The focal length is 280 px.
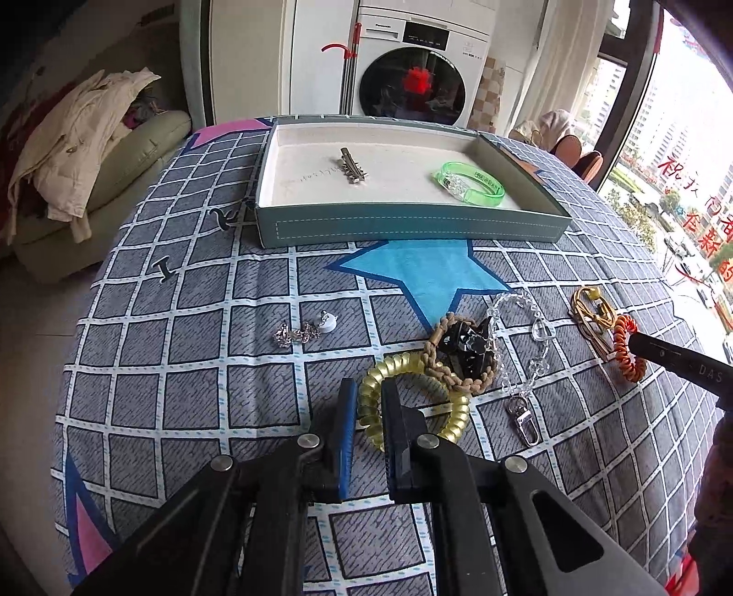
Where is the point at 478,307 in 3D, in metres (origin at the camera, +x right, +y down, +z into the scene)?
(0.074, -0.004, 0.183)

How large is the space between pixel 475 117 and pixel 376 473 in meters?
1.576

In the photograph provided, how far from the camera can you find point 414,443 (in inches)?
3.01

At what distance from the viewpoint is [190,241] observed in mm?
193

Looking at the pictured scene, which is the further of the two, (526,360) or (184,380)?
(526,360)

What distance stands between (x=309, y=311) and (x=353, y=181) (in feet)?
0.491

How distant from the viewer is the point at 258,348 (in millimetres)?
147

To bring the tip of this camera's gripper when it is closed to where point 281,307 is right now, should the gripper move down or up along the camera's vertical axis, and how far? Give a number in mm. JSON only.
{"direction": "up", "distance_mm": 38}

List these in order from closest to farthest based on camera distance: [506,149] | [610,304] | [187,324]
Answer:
[187,324], [610,304], [506,149]

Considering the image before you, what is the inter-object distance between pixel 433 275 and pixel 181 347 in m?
0.172

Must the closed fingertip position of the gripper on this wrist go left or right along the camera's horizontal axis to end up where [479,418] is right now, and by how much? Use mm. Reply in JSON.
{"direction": "right", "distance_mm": 59}

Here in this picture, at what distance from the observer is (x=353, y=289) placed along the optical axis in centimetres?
17.7

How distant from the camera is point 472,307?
181mm

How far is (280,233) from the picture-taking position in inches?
7.17

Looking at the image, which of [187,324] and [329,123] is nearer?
[187,324]

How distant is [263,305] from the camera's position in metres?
0.162

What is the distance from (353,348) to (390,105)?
130.3 centimetres

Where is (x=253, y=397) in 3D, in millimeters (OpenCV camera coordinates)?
(-59, 43, 131)

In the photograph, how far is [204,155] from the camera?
0.292 metres

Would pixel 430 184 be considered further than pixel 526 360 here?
Yes

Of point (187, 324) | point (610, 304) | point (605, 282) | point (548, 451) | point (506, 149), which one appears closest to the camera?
point (548, 451)

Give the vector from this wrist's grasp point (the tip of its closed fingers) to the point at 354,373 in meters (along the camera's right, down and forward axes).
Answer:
(-0.007, -0.004, 0.015)

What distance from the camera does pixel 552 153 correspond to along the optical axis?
30.03 inches

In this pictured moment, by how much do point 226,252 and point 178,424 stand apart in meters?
0.124

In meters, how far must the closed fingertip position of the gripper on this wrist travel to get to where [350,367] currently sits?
0.020

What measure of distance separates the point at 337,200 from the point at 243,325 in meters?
0.137

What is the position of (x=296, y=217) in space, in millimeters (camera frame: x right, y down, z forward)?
(-48, -63, 174)
